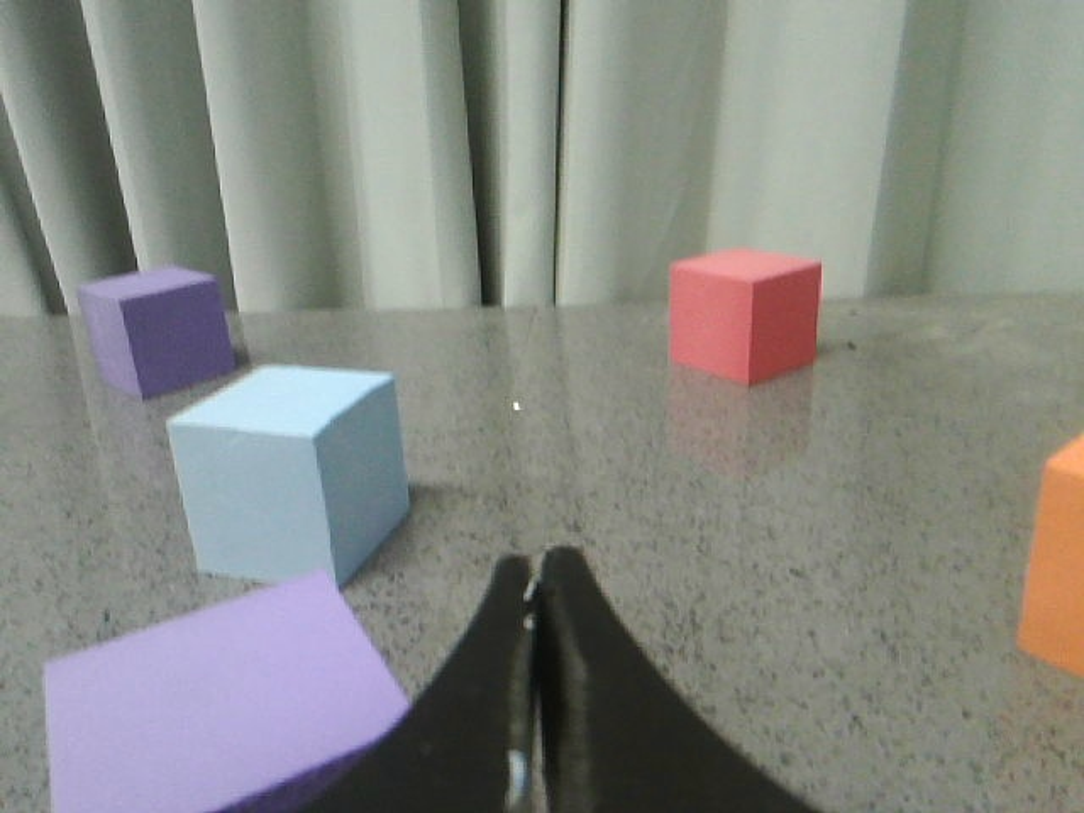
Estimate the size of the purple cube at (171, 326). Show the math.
Physical size ≈ 7.9 cm
Opposite edges: (92, 346), (223, 313)
Size in the image = √((223 − 92)² + (346 − 313)²) = 135 px
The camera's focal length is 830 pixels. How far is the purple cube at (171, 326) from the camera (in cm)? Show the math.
Distance from the camera = focal length × physical size / size in the image = 830 × 7.9 / 135 = 48.6 cm
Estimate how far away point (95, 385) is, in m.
0.516
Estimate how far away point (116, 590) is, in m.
0.310
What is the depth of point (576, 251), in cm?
63.3
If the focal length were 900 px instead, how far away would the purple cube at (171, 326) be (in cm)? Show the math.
Distance from the camera = focal length × physical size / size in the image = 900 × 7.9 / 135 = 52.7 cm
